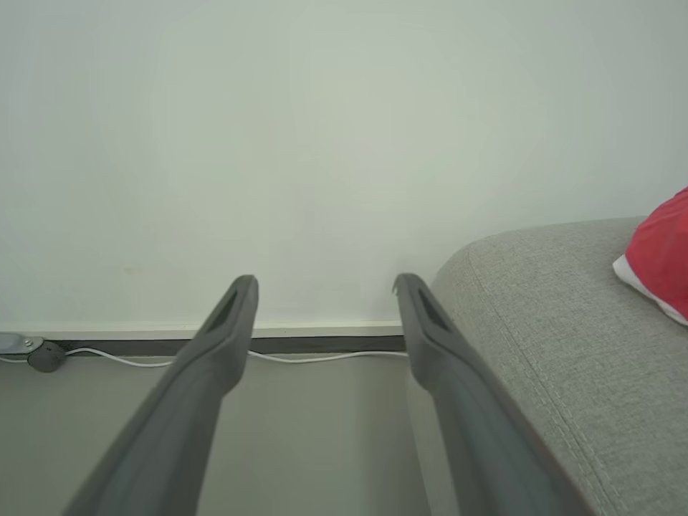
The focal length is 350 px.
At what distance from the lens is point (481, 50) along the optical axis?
0.392 m

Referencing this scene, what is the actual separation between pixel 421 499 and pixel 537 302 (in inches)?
11.90

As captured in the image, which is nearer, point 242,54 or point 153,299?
point 242,54

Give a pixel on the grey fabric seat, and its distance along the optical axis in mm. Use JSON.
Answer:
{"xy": [543, 357], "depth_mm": 211}

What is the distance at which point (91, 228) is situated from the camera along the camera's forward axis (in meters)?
0.485

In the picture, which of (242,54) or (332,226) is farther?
(332,226)

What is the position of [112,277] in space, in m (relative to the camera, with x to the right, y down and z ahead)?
(-0.368, 0.032, 0.531)

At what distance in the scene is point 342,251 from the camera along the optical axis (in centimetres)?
51.9

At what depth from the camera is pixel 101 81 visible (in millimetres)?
387

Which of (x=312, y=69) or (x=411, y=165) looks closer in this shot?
(x=312, y=69)

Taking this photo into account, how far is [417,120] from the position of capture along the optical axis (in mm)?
428

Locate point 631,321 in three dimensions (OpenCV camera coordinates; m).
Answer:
(0.162, 0.036, 0.209)

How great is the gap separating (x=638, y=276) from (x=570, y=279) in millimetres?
38

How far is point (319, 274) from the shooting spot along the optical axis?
1.772 feet

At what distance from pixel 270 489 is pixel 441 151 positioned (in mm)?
464

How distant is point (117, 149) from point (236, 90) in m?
0.176

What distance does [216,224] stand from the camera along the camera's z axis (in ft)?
1.609

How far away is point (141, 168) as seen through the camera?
443 mm
